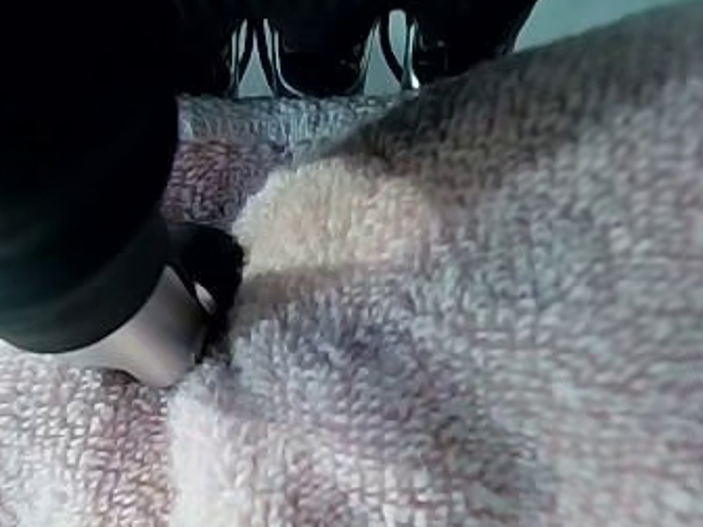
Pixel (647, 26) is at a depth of 12.4 centimeters.
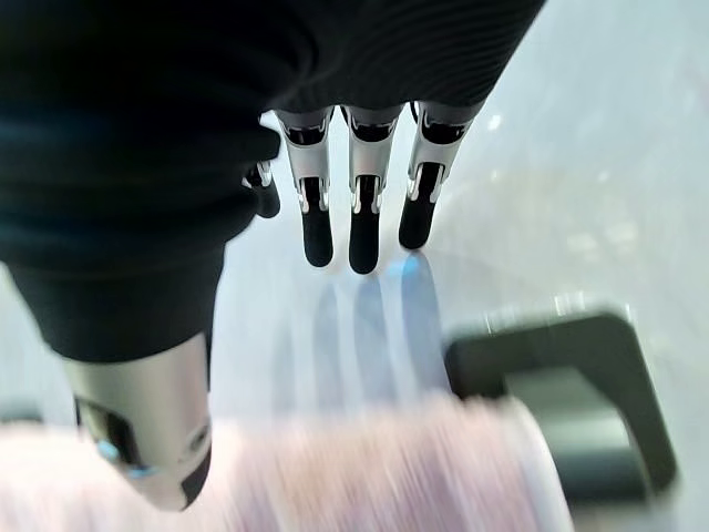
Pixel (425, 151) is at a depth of 12.5 centimeters.
